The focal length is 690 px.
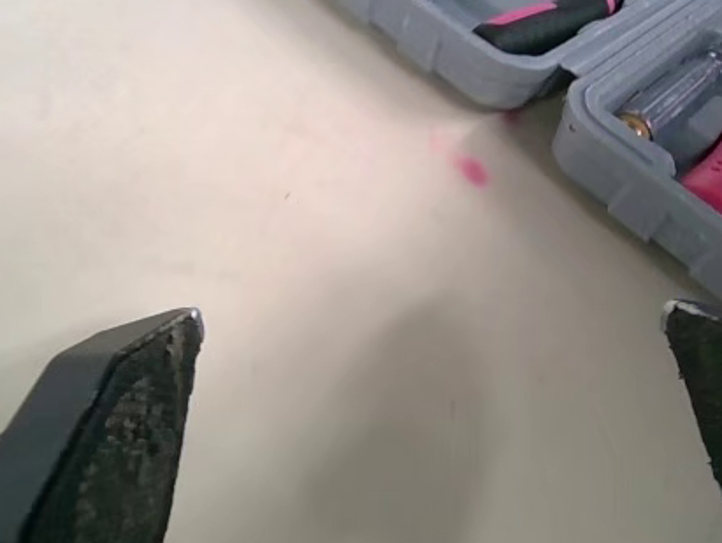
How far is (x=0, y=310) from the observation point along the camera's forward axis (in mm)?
128

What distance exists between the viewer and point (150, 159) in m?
0.156

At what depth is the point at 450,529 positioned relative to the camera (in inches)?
4.90

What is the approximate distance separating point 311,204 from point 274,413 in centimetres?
5.2

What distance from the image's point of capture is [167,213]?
14.8cm

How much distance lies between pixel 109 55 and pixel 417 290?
0.096 metres

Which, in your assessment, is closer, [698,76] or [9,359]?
[9,359]

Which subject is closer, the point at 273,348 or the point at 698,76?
the point at 273,348

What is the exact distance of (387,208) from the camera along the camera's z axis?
163 millimetres

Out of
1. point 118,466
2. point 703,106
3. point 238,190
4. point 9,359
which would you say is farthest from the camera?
point 703,106

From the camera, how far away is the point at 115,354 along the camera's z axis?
7.5 cm

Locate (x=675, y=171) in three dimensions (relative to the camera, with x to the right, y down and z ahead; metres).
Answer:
(0.083, -0.027, 0.181)

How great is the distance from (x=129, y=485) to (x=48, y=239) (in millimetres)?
82

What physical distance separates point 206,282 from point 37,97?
0.063 m

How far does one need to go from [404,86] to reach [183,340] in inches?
4.58

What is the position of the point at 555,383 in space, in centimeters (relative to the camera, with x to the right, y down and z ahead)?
(4.2, 2.4, 14.7)

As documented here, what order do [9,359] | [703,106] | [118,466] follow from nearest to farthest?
[118,466] < [9,359] < [703,106]

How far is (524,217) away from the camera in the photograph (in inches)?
6.79

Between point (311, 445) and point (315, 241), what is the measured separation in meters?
0.047

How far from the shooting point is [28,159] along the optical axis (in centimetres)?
14.9

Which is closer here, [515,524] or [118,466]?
[118,466]

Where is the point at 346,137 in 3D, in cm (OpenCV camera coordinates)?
(-0.3, -3.3, 17.2)

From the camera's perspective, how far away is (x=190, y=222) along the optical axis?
5.83 inches
